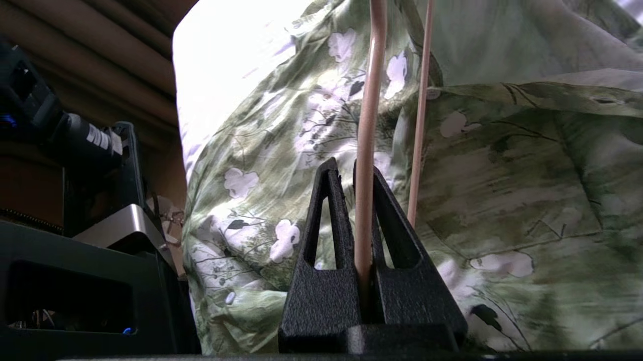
Say the depth of the spot at pixel x=600, y=284. [centimeters] Reply in plain English. The spot at pixel x=600, y=284 has a depth from the camera of 22.1 cm.
Which one is farther, camera-wise: the spot at pixel x=157, y=245 or the spot at pixel x=489, y=315? Reply in plain English. Seen from the camera, of the spot at pixel x=157, y=245 and the spot at pixel x=489, y=315 the further one is the spot at pixel x=157, y=245.
Depth of the spot at pixel x=616, y=287 from the viewer? [centimeters] Reply in plain English. Relative to the camera, the spot at pixel x=616, y=287 sits at a depth of 21.6 cm.
Give me the depth of the spot at pixel x=17, y=198. [centimeters] Reply in plain English. In this image, the depth of the spot at pixel x=17, y=198 is roughly 130.9 cm.
Looking at this photo, what's the depth of the spot at pixel x=503, y=323? [centimeters] Reply in plain English. The depth of the spot at pixel x=503, y=323 is 20.7 cm.
10 cm — is the spot at pixel x=627, y=274 closer than that to the camera? Reply YES or NO. NO
From the spot at pixel x=489, y=315, how far is the spot at pixel x=600, y=284? [centimeters] Reply in plain English. The direct distance between the spot at pixel x=489, y=315 and the spot at pixel x=600, y=284 works out to 8.4 cm.
